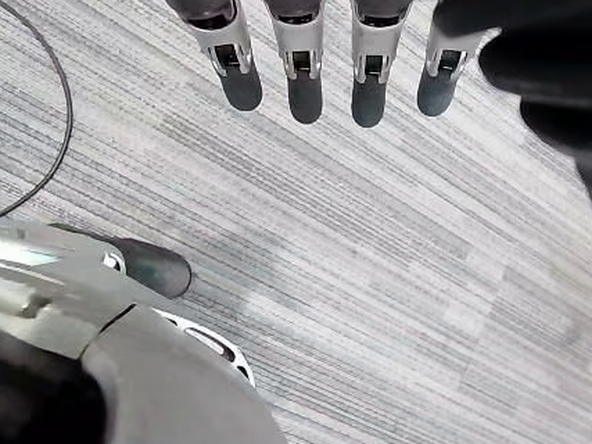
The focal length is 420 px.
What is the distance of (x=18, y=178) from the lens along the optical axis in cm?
54.9

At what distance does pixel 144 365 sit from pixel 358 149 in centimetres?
54.9

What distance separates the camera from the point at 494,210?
695 millimetres

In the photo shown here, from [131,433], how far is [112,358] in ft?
0.11

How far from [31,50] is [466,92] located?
62.3 cm

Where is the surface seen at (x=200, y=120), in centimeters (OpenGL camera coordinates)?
(-12.6, 13.8, -59.3)

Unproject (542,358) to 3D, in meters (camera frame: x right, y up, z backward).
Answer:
(0.437, -0.242, -0.702)

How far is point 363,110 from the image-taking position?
0.18 m

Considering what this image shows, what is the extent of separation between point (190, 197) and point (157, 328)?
1.447 ft

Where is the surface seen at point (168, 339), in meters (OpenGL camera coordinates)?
(-0.043, -0.041, -0.155)

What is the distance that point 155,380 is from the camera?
0.13 m

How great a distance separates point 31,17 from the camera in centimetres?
56.0

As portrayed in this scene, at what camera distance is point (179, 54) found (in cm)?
59.0

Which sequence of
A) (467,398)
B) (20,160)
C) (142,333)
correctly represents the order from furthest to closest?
(467,398), (20,160), (142,333)

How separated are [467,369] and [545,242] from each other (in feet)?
0.89

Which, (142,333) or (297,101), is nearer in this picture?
(142,333)

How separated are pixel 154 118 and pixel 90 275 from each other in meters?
0.42

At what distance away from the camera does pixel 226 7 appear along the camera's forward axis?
0.11m

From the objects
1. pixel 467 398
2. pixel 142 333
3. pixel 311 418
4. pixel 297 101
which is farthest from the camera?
pixel 467 398

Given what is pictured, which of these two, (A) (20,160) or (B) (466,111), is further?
(B) (466,111)

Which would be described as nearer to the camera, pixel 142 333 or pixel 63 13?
pixel 142 333

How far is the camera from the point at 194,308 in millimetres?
580

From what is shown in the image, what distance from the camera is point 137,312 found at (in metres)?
0.17
